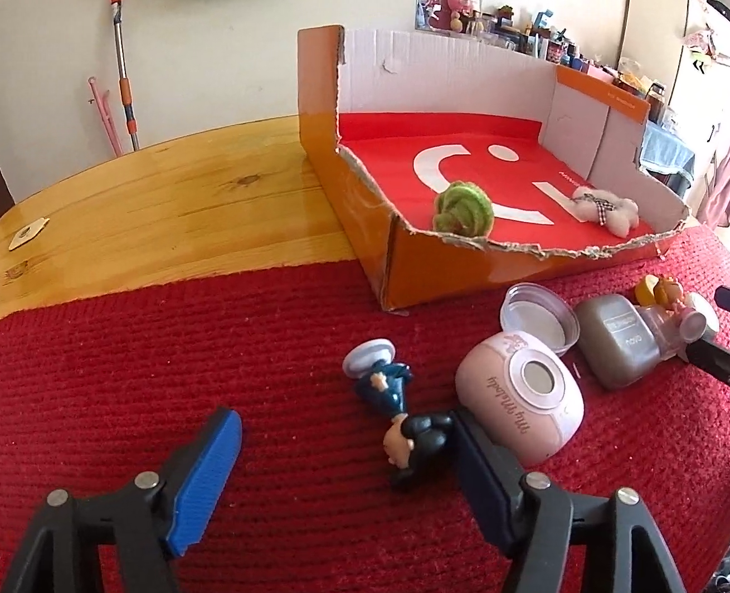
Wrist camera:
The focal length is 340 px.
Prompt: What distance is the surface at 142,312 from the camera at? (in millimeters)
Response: approx. 146 mm

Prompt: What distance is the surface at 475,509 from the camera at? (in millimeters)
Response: approx. 80 mm

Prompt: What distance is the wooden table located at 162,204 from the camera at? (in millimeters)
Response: approx. 226 mm

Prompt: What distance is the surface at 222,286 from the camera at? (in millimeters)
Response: approx. 161 mm

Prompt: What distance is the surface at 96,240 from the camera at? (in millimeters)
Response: approx. 197 mm

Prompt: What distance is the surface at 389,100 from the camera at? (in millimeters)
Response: approx. 274 mm

